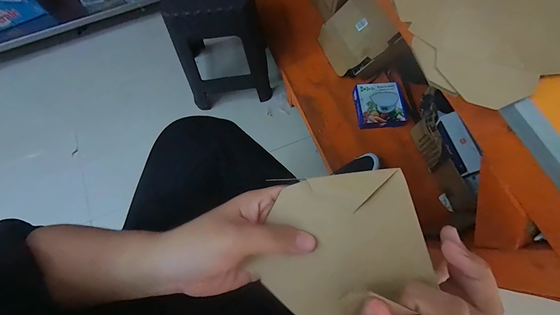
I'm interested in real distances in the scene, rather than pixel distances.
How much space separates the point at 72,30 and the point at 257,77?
115.2 centimetres

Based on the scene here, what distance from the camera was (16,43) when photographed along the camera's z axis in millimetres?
1374

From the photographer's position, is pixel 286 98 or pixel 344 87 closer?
pixel 344 87

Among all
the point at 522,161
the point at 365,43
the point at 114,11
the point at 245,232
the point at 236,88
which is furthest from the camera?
the point at 114,11

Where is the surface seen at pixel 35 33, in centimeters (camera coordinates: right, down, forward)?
(-133.8, -67.9, 138.4)

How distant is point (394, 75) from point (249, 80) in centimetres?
59.6

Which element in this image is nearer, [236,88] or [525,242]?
[525,242]

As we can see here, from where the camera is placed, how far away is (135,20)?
1450 mm

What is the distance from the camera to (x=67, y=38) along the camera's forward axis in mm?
1448

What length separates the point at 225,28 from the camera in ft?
2.884

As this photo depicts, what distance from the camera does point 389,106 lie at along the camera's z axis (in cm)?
95.9

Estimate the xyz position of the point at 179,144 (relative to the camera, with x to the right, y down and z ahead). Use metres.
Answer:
(-0.169, -0.022, 0.425)

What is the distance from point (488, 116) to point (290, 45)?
3.326 ft

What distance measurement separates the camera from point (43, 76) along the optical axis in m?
1.767

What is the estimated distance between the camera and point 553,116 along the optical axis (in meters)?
0.260

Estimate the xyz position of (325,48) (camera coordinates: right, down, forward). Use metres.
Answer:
(0.195, -0.464, 1.081)

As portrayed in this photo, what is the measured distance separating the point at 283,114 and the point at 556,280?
1.073 metres

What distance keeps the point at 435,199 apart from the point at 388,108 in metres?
0.367

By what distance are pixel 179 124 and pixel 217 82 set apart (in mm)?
754

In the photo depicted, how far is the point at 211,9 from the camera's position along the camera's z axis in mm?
812

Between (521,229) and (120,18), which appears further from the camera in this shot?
(120,18)

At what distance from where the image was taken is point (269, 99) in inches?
47.89

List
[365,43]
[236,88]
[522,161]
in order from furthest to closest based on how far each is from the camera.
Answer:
[236,88]
[365,43]
[522,161]
